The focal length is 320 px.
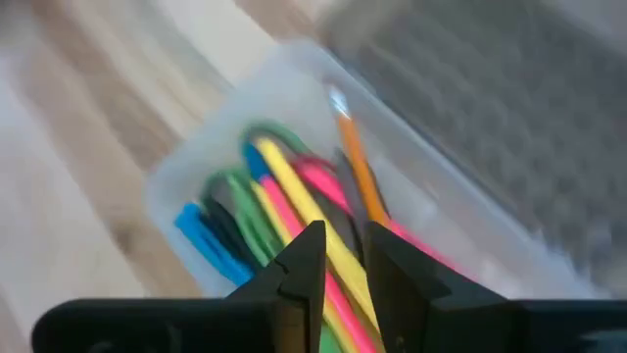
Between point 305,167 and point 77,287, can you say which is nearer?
point 305,167

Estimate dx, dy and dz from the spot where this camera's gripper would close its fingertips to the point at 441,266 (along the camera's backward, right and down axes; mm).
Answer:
(37, 19, 2)

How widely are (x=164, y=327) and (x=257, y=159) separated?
0.151m

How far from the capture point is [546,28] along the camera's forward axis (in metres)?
0.194

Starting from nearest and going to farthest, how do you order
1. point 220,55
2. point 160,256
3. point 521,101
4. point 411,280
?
point 411,280
point 521,101
point 160,256
point 220,55

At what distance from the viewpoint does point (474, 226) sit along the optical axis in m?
0.180

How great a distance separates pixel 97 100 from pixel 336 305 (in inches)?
9.42

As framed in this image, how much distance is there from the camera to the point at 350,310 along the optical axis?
0.513 feet

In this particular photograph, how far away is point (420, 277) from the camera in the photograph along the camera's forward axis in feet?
0.220

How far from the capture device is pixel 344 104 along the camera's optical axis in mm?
206

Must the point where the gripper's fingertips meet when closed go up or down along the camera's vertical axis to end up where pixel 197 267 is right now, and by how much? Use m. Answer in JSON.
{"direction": "down", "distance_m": 0.039}

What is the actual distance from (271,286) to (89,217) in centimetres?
22.7

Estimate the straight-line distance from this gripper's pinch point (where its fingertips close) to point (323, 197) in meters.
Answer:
0.077

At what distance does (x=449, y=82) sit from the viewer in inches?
7.79

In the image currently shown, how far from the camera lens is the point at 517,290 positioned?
168mm

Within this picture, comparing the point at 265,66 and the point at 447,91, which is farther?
the point at 265,66

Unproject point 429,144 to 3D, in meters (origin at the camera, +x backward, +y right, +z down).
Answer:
(-0.195, 0.071, -0.020)

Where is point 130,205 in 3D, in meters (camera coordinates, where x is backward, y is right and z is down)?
(-0.225, -0.130, 0.020)

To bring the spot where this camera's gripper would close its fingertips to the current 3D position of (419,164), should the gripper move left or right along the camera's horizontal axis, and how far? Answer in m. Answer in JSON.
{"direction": "right", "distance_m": 0.054}

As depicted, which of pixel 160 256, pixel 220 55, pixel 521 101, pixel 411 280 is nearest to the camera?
pixel 411 280

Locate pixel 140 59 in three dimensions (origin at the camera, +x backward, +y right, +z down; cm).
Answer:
(-25.1, -13.7, -9.4)

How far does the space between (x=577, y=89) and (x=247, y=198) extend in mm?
201

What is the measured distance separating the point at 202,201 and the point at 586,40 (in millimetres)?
250

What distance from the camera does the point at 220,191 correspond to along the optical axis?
7.58 inches

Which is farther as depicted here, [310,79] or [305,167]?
[310,79]

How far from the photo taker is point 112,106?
0.246 meters

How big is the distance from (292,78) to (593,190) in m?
0.190
